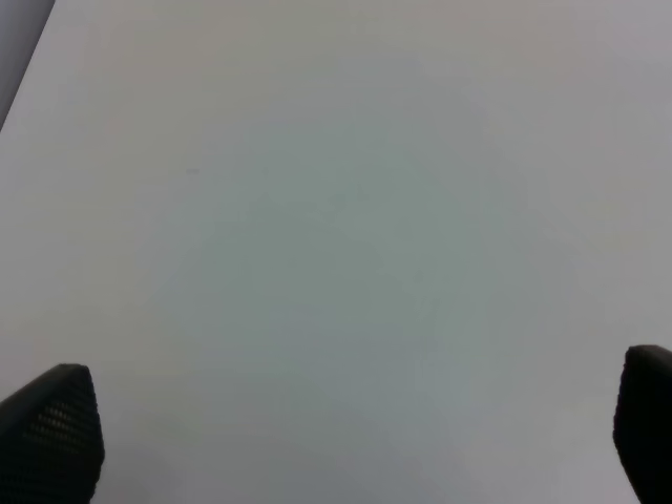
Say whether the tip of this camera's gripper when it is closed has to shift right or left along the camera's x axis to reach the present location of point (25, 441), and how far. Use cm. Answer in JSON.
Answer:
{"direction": "left", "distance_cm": 5.0}

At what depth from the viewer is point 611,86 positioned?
1.640ft

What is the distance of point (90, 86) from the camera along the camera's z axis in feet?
1.661

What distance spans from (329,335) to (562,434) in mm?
143

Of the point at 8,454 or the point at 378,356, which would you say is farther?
the point at 378,356

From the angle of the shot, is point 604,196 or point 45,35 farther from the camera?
point 45,35

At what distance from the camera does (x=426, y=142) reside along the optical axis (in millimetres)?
472

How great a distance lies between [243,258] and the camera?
42.1cm

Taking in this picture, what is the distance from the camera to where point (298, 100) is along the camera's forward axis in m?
0.496

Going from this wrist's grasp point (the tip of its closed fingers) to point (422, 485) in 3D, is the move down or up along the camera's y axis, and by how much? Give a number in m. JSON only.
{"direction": "down", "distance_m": 0.096}

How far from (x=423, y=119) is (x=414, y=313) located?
0.540 ft

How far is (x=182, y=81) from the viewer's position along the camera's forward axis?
50.8cm

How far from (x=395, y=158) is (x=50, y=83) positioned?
278mm

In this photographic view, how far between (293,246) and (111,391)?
0.142 m

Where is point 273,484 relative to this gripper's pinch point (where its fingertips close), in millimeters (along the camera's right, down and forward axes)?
(-39, 96, 225)

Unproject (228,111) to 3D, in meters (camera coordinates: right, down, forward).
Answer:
(-0.085, -0.108, 0.491)

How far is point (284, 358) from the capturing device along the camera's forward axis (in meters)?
0.383

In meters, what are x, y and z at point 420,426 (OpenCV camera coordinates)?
(0.045, 0.097, 0.360)

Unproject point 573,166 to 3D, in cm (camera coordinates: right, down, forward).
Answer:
(16.7, -6.2, 45.9)

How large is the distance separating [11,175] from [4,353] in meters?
0.140

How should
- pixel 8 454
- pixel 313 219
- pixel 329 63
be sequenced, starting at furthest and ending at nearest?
pixel 329 63
pixel 313 219
pixel 8 454

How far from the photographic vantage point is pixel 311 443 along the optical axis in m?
0.356

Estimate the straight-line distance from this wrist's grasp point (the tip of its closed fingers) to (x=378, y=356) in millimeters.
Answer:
266

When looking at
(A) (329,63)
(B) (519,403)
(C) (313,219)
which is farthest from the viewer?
(A) (329,63)

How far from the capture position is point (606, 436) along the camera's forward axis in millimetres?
357

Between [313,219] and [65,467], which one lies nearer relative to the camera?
[65,467]

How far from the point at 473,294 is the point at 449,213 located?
63mm
